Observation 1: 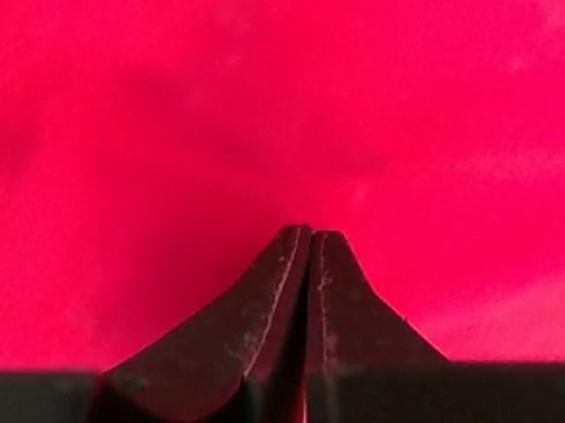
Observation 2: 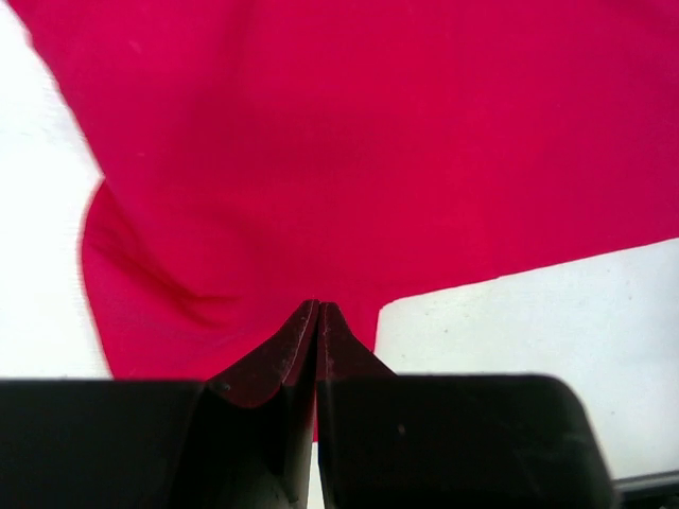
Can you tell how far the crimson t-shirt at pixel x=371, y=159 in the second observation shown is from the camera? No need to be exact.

0.26 m.

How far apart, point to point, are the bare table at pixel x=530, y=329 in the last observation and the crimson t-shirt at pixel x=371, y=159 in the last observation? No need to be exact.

0.21 m.

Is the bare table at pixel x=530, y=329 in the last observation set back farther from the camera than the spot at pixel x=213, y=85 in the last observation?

Yep.

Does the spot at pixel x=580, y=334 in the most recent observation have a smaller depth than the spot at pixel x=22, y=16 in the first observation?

Nope.

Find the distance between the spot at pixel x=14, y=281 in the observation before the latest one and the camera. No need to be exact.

0.15 m.

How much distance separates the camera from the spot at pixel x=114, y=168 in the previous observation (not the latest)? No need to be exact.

0.15 m.

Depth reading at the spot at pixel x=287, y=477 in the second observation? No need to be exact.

0.07 m.

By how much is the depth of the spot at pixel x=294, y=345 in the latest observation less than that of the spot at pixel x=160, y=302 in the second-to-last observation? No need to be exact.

0.07 m.

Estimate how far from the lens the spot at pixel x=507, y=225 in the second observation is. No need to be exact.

0.31 m.

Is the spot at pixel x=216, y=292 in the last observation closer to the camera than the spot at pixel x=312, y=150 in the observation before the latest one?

Nope.

